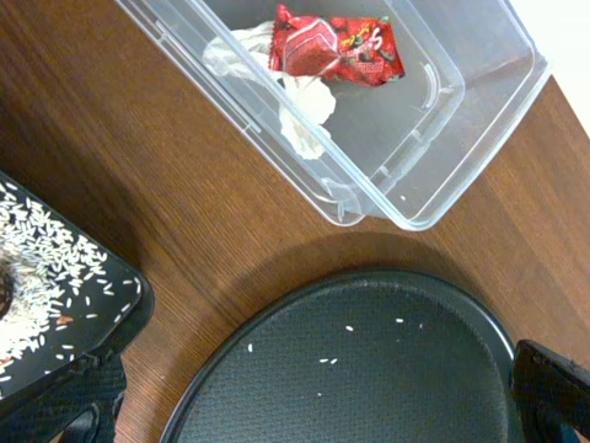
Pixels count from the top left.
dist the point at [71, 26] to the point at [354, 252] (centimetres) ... 26.6
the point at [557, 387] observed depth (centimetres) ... 7.4
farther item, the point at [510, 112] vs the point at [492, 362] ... point at [492, 362]
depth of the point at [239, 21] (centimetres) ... 30.7
